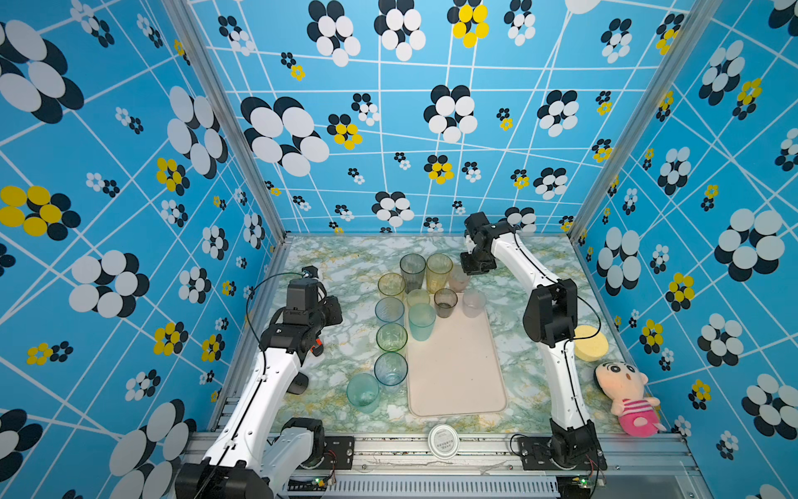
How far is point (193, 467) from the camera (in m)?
0.387
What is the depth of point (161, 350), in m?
0.687
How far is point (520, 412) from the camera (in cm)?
81.7
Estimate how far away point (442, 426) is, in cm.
72.4
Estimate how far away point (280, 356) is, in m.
0.516
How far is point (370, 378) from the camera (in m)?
0.766
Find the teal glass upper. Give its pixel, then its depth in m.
(423, 318), 0.939 m
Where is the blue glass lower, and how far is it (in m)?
(390, 371), 0.860 m
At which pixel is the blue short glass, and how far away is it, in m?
(388, 309), 0.929 m
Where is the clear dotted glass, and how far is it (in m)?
(473, 302), 1.009 m
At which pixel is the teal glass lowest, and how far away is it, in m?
(363, 391), 0.843 m
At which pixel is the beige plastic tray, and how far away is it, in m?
(450, 372), 0.877 m
